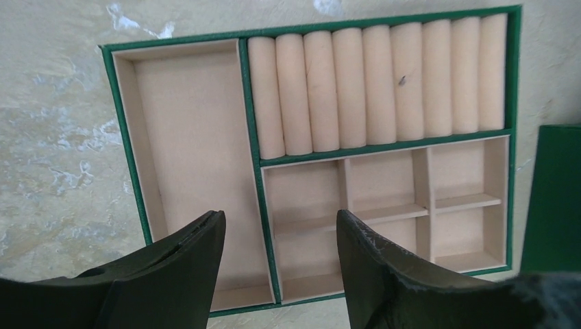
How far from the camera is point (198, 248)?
0.105m

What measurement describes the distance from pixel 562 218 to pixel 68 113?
0.987 feet

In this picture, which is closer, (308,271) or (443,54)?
(443,54)

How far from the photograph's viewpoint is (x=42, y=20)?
15.6 cm

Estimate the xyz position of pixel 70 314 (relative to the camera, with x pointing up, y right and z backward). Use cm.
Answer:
(-2.5, -3.7, -4.9)

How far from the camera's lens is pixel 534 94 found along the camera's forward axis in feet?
0.613

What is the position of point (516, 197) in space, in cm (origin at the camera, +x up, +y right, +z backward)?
(-2.1, 15.2, -19.9)

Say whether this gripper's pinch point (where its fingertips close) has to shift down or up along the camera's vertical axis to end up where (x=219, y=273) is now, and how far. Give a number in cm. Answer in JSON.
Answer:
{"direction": "down", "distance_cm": 4.4}

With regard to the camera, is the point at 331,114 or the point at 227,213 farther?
the point at 227,213

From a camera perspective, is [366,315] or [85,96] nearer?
[366,315]

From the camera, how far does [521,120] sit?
19.0 cm

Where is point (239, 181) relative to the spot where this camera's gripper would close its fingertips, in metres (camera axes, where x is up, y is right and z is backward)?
(0.016, -0.026, -0.033)

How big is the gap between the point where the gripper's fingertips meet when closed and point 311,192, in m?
0.043

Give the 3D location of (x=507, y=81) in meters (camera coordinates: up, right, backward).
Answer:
(0.049, 0.120, -0.165)

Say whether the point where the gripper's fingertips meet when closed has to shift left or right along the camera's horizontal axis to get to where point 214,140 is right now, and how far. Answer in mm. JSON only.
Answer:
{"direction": "left", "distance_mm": 40}

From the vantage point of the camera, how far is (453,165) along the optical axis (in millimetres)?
191

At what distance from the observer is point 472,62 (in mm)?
162

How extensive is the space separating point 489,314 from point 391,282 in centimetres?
2.9

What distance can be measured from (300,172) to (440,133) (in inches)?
3.34

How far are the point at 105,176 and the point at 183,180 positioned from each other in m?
0.046

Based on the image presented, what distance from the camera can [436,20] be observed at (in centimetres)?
15.6

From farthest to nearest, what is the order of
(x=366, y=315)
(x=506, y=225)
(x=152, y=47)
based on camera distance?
(x=506, y=225) > (x=152, y=47) > (x=366, y=315)

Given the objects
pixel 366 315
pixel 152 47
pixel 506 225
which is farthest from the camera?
pixel 506 225

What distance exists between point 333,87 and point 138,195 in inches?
4.72

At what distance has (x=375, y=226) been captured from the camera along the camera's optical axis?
0.633ft

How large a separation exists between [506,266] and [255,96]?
0.186 meters

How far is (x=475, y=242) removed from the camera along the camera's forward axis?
203 millimetres
